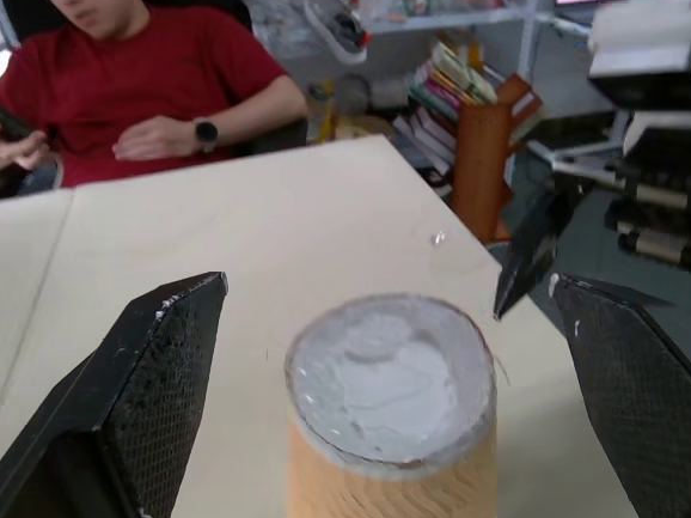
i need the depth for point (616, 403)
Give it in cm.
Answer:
About 7.8 centimeters.
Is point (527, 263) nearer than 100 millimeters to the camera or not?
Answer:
No.
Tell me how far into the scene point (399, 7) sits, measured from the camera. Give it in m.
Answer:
About 1.415 meters.
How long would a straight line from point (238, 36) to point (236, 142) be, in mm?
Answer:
About 223 millimeters.
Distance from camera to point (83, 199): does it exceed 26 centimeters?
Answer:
Yes.
